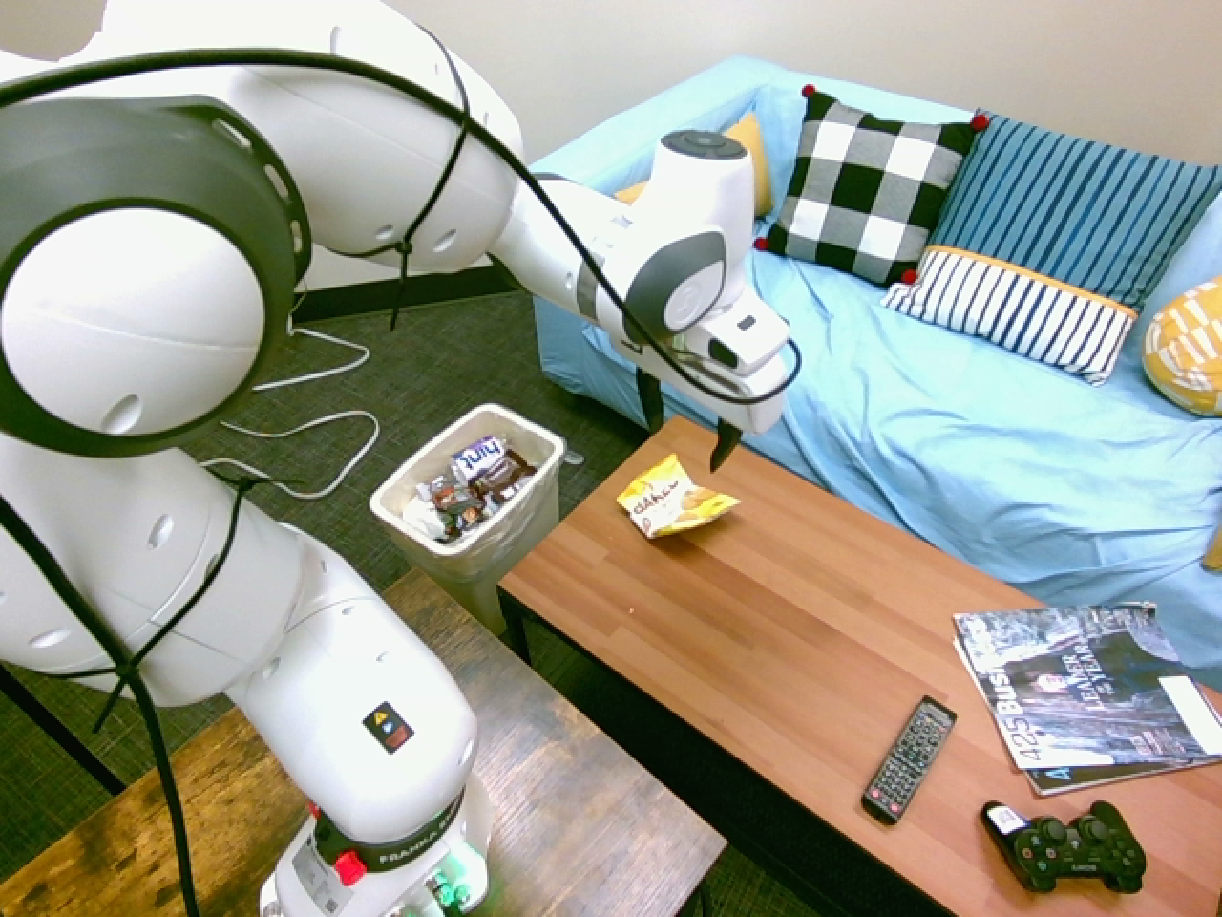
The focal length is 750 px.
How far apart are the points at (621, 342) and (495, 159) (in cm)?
43.6
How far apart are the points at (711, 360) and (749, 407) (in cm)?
5.8
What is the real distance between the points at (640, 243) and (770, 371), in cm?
19.3
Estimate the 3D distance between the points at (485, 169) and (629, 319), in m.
0.223
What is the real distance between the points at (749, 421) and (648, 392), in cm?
14.7
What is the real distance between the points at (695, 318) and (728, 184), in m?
0.103
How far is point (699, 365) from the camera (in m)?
0.717
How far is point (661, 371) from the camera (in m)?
0.762
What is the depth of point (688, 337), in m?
0.667
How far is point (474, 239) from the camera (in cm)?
37.7
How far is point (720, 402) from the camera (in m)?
0.720
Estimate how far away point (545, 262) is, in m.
0.587
